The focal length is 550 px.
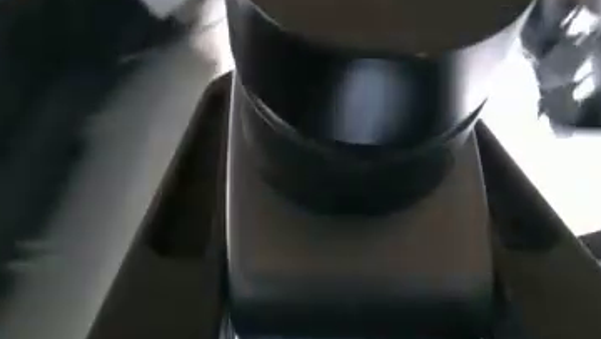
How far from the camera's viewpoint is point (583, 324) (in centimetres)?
7.5

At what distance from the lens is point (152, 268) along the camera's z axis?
0.267ft

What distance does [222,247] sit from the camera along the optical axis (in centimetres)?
8.4

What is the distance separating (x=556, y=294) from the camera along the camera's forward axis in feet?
0.258

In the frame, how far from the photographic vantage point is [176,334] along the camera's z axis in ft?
0.245

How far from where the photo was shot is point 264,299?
0.257 feet
